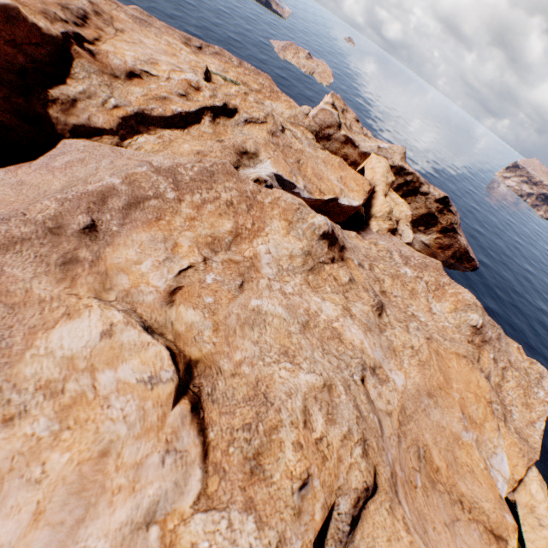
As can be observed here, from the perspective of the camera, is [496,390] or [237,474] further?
[496,390]

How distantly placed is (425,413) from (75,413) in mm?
21569

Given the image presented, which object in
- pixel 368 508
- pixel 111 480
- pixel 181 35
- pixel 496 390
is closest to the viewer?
pixel 111 480

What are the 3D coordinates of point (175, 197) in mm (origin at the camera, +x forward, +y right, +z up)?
(20875, -7535, 5838)

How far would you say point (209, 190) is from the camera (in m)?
23.2

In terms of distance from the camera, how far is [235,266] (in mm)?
21062

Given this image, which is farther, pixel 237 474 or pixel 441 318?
pixel 441 318

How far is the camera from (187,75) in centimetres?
3419

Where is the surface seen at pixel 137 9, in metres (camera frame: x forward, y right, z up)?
(42.09, -20.98, 40.58)

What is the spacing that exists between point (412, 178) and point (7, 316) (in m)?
65.8

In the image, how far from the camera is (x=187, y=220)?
2066cm

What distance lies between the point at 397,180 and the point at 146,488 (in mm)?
63992

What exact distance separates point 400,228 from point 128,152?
43.2m

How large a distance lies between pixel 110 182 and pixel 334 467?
71.1ft

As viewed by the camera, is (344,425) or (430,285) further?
(430,285)

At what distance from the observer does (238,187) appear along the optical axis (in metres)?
25.2

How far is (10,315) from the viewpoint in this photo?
12.0 meters

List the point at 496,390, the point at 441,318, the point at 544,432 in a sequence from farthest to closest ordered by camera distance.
1. the point at 544,432
2. the point at 496,390
3. the point at 441,318

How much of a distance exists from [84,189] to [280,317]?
15388 millimetres

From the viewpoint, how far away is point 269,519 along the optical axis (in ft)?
37.8

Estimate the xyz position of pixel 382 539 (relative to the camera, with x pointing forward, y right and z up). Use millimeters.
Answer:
(13445, 5315, -13046)

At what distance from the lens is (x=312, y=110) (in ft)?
184

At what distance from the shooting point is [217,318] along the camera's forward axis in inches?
701
